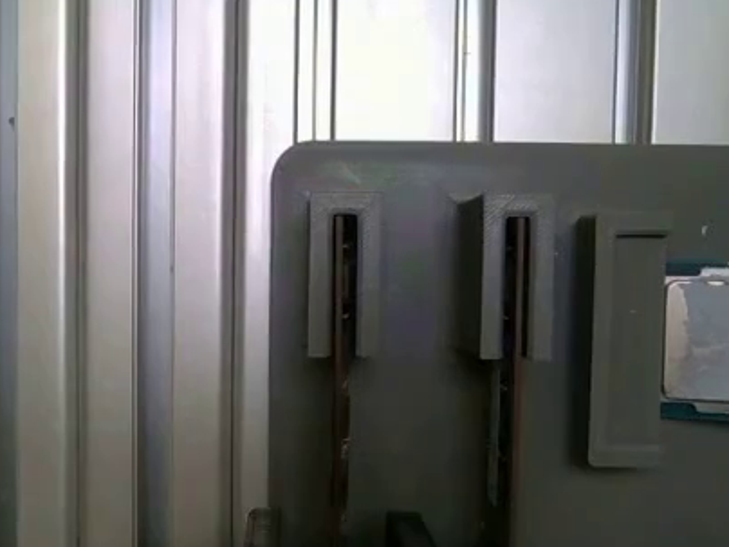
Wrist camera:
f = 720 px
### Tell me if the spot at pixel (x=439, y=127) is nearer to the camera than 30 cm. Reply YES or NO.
YES

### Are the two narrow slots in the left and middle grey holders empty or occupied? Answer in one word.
Occupied

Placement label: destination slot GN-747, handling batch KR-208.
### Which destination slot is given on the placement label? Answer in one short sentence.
The destination slot is GN-747.

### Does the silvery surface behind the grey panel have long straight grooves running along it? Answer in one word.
Yes

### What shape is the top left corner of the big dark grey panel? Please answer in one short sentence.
The corner is rounded.

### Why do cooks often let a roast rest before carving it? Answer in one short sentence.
Resting helps the meat keep more of its juices when it is cut.

